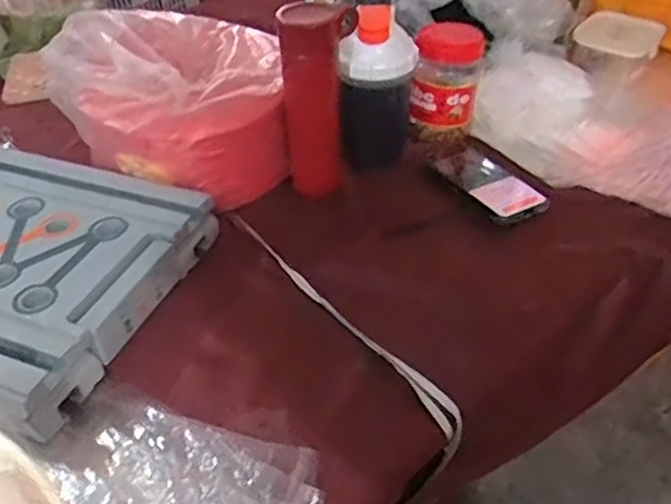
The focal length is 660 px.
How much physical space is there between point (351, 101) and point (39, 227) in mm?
385

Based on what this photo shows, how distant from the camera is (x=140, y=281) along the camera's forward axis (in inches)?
25.39

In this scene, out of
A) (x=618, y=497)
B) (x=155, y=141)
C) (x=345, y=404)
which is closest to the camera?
(x=345, y=404)

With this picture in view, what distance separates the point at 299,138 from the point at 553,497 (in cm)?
95.3

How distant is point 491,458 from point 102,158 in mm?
598

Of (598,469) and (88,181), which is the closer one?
(88,181)

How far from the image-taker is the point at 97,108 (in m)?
0.767

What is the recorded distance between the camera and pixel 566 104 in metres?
1.024

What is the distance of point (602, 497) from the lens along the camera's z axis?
1346 mm

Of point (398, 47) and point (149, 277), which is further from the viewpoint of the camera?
point (398, 47)

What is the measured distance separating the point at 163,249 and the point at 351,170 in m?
0.286

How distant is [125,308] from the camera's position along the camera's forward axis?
0.633 m

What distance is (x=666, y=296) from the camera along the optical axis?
87.1 cm

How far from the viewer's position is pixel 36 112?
1023 millimetres

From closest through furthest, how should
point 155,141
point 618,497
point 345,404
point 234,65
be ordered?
point 345,404 → point 155,141 → point 234,65 → point 618,497

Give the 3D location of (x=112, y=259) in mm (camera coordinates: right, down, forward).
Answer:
(-223, 7, 659)

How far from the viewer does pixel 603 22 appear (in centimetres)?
108.3

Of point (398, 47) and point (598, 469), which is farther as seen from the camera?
point (598, 469)

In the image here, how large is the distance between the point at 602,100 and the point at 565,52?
0.133m

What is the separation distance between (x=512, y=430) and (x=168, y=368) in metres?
0.425

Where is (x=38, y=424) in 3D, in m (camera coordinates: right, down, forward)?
(-0.251, 0.145, 0.557)

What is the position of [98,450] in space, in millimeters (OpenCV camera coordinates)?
(-199, 167, 556)

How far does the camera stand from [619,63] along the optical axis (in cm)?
106.2
